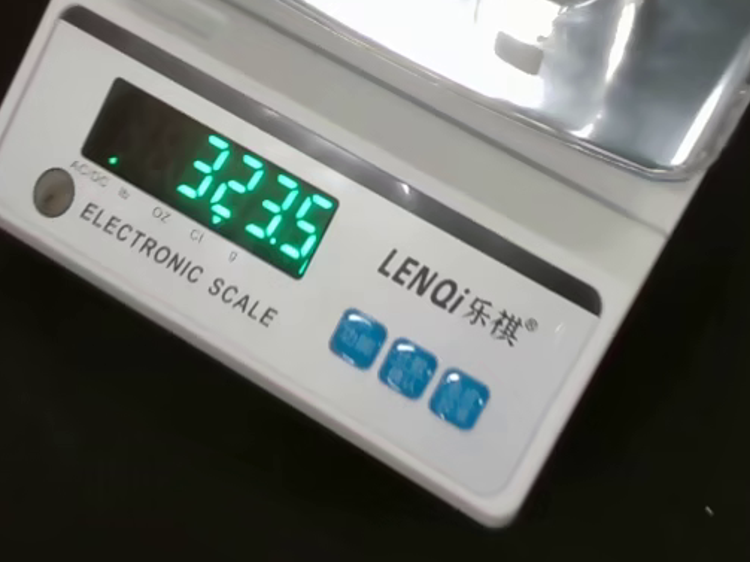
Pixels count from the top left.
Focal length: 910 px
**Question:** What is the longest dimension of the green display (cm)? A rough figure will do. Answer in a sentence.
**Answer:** I'd say 8 cm.

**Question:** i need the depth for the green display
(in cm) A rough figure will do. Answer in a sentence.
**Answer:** The green display sits about 26 cm away.

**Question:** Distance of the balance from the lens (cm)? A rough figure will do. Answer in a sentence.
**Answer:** It's 25 cm away.

